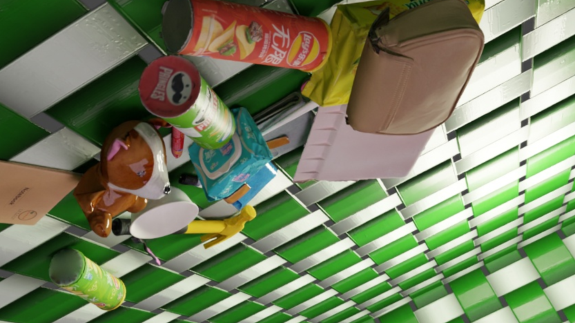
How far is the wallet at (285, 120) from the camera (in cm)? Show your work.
Opposite edges: (262, 135), (317, 105)
Real size ~ 10.2 cm
Size in pixels = sqrt((317 - 262)**2 + (135 - 105)**2) = 63 px
Focal length ~ 630 px
Depth = focal length * real size / size in pixels = 630 * 10.2 / 63 = 102.0 cm
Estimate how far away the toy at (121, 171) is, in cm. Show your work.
Opposite edges: (108, 134), (108, 236)
Real size ~ 14.4 cm
Size in pixels = 236 - 134 = 102 px
Depth = focal length * real size / size in pixels = 630 * 14.4 / 102 = 88.9 cm
